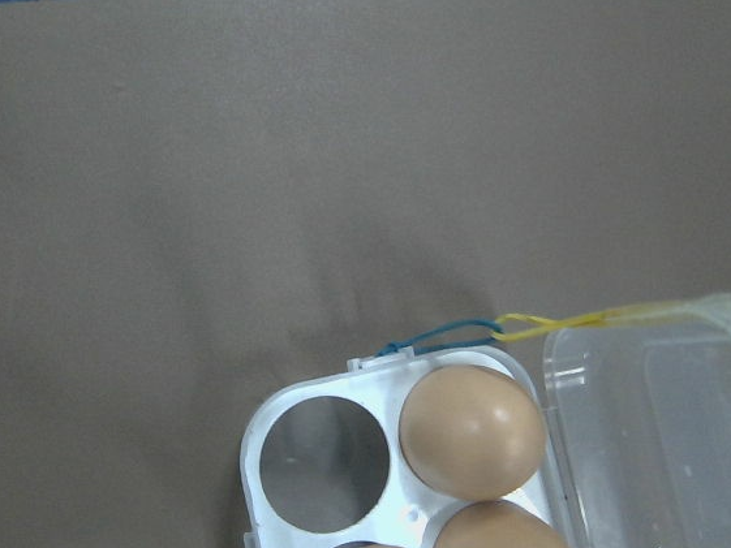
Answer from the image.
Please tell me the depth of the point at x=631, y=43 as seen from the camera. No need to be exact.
~29 cm.
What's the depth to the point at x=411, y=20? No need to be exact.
~26 cm.
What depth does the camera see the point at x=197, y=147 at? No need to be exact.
~23 cm.
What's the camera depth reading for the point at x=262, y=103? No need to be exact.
~24 cm.
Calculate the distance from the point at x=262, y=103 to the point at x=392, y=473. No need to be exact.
~15 cm.
